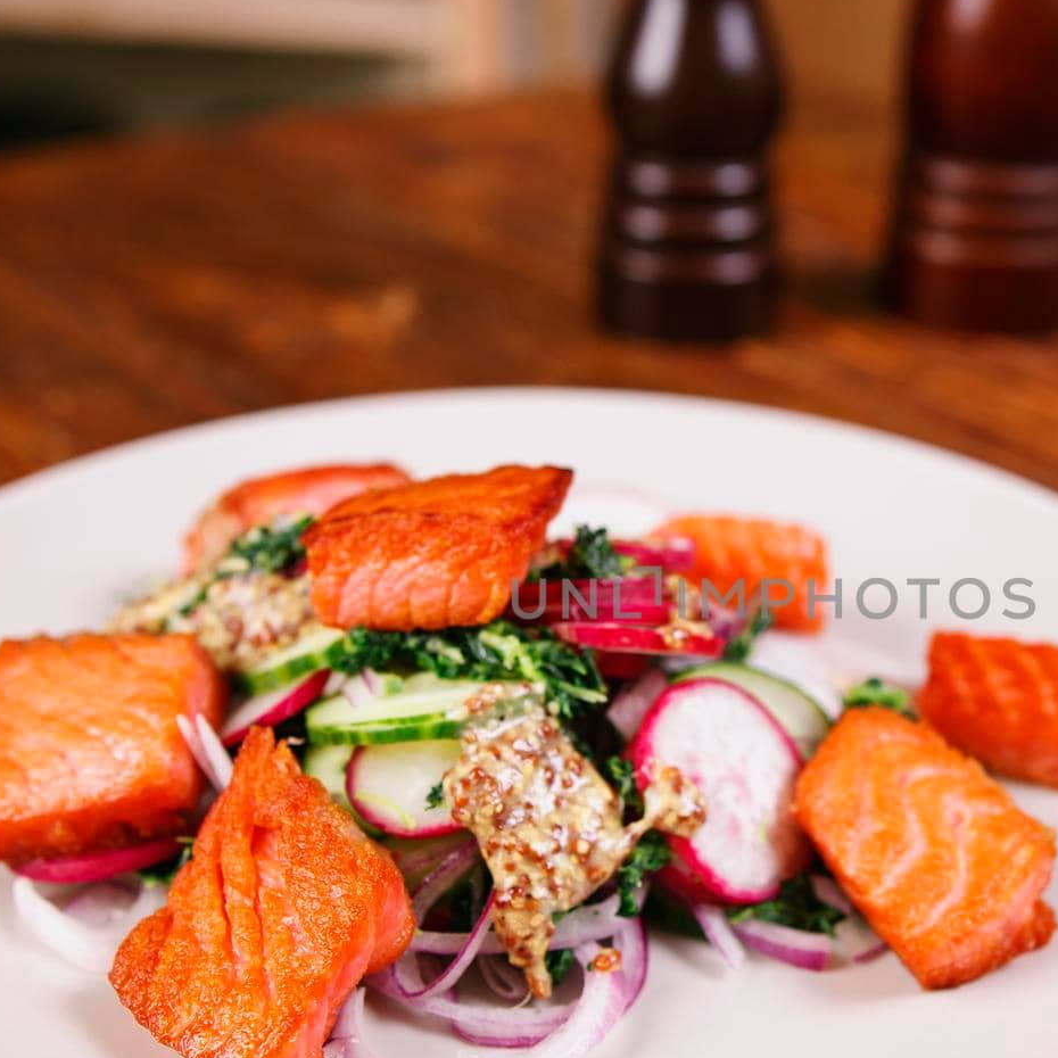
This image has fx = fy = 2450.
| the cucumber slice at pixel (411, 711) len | 42 mm |
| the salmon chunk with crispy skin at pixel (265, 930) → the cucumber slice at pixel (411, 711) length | 56 mm |
